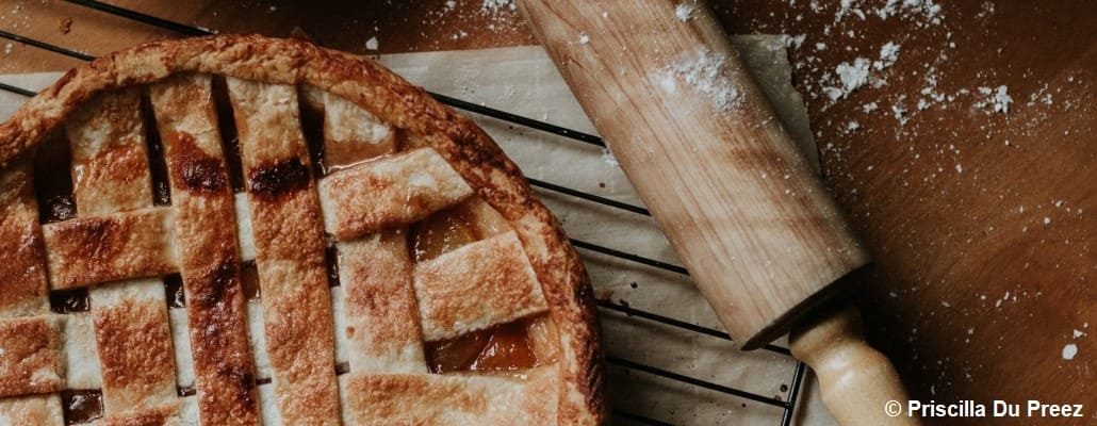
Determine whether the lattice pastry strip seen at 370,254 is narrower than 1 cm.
nope
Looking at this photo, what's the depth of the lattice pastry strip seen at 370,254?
It's roughly 47.8 cm from the lens.
